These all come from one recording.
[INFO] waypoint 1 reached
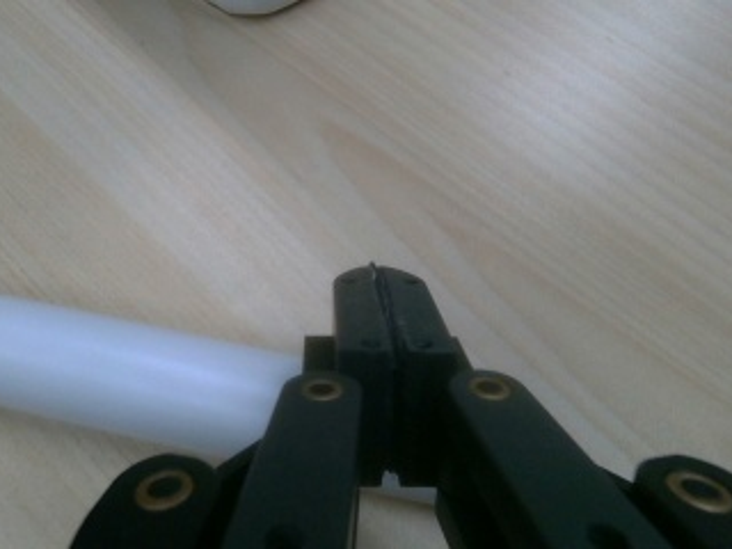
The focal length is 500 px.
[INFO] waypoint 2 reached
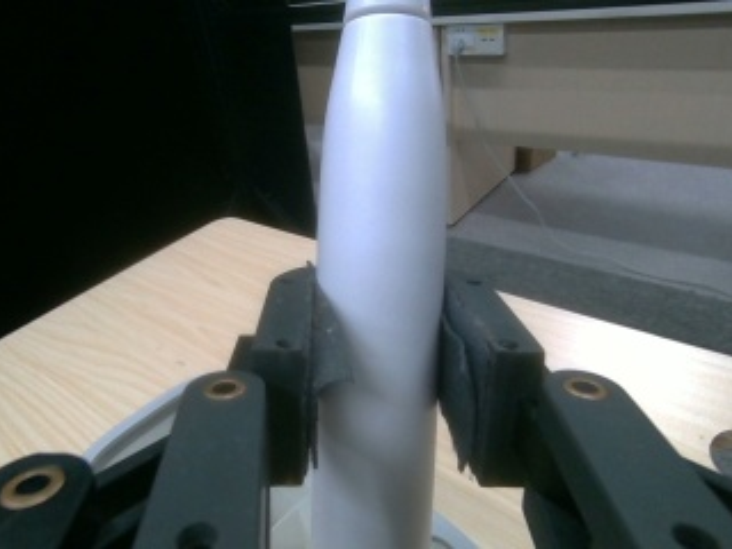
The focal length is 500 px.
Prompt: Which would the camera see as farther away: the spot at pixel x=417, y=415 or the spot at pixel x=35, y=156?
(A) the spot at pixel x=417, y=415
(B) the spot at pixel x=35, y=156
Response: B

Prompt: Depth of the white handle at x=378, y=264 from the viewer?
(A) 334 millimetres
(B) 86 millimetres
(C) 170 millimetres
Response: B

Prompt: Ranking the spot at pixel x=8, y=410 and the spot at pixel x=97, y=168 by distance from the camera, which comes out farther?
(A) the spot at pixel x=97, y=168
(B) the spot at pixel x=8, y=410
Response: A

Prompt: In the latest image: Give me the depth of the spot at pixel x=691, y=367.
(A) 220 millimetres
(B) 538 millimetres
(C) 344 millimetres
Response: C

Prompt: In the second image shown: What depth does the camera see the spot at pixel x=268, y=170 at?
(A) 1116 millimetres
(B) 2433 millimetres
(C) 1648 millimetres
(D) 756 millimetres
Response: A

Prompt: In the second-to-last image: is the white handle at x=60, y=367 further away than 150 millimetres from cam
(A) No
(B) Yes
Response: A

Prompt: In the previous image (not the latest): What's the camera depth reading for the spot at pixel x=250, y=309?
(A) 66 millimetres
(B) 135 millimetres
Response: B

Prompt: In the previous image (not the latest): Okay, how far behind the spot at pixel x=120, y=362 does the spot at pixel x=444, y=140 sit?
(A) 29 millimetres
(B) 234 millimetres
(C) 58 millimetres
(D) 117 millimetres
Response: C

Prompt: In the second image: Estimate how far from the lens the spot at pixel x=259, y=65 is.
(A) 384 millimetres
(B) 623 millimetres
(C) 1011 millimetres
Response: C

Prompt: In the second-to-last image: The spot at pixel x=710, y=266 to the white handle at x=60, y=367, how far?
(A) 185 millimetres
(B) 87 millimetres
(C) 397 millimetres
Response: A

